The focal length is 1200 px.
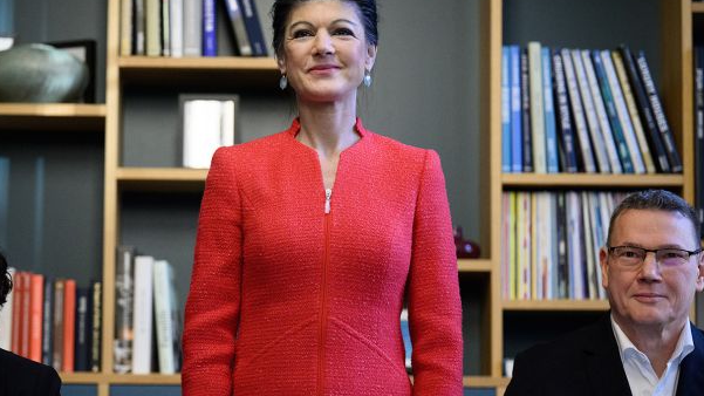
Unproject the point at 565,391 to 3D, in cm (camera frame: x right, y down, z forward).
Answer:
(35, 32, 198)

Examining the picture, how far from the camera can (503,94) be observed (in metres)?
3.21

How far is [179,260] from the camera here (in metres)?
3.30

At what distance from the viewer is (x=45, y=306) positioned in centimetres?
308

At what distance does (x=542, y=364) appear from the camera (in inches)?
79.9

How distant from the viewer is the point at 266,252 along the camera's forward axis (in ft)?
5.80

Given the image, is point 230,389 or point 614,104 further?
point 614,104

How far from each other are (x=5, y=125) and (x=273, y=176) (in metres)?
1.65

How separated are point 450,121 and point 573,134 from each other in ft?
1.16

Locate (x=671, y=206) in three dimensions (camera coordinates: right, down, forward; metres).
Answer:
(0.54, 0.02, 2.08)

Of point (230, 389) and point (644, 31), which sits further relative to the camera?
point (644, 31)

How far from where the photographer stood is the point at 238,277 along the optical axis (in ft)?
5.88

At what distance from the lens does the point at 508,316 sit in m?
3.37

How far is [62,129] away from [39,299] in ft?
1.64

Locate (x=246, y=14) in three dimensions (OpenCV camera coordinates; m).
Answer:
(-0.28, -0.48, 3.19)

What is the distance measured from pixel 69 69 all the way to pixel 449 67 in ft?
3.44

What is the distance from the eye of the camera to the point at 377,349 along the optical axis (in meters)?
1.76

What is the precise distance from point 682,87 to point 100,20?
1.60 meters

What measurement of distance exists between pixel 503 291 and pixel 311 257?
149 centimetres

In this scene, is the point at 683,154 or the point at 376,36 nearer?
the point at 376,36

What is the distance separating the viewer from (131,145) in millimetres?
3328
